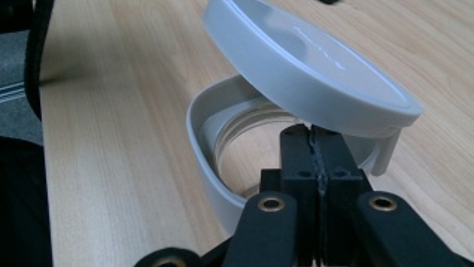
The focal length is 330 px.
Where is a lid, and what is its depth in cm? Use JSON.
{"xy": [264, 44], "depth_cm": 9.0}
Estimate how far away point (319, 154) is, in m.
0.09
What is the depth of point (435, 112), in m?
0.29
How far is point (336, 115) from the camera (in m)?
0.10
